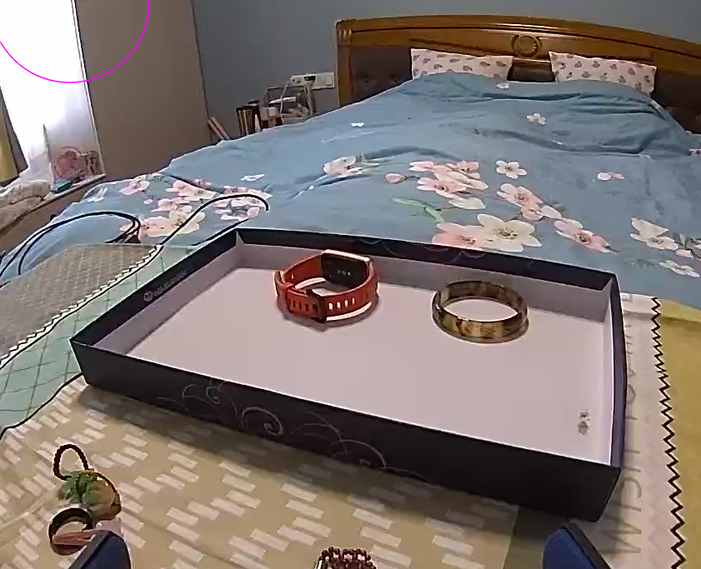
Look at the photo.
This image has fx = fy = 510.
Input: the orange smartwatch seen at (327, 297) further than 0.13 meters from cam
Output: yes
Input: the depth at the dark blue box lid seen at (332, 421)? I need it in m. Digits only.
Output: 0.21
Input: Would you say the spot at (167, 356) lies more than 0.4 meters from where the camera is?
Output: no
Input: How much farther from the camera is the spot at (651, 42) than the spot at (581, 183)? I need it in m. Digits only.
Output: 0.77
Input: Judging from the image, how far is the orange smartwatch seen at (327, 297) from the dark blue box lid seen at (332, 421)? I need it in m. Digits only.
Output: 0.12
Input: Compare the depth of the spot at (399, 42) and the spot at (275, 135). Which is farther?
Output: spot at (399, 42)
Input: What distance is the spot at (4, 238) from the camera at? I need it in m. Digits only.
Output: 1.89
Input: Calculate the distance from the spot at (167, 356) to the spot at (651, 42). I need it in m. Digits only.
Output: 2.27
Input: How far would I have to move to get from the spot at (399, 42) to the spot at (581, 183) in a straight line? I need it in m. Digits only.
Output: 1.59
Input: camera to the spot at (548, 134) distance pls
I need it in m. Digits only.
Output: 1.40
